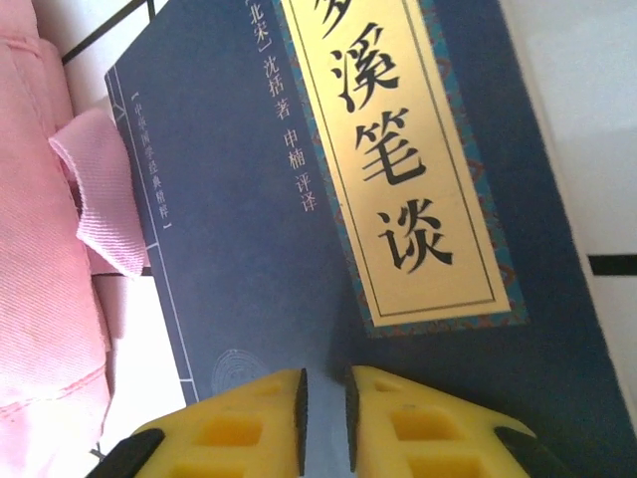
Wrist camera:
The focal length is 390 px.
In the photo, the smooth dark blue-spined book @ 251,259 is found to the left of the gripper.
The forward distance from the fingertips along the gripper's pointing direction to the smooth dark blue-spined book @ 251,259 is 3.1 cm.
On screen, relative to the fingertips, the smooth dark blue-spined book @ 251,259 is higher.
